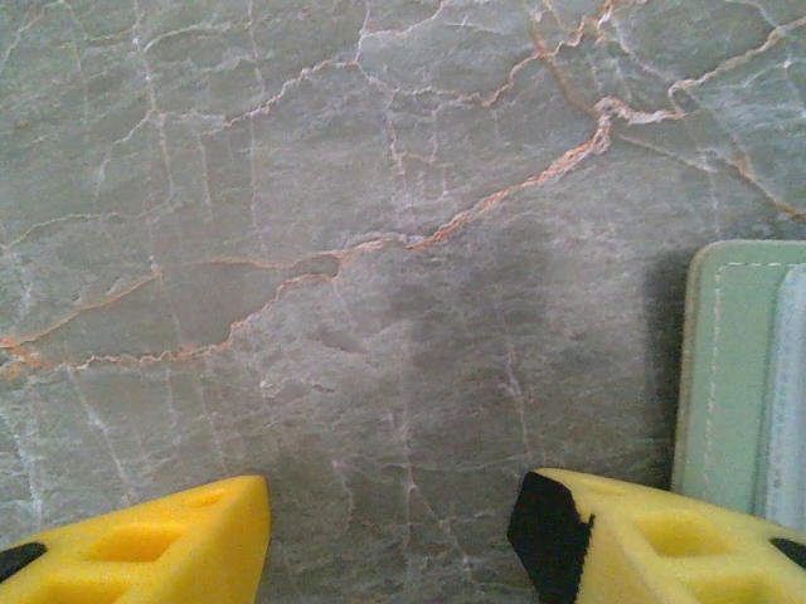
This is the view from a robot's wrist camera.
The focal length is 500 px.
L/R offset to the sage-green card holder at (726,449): 2 in right
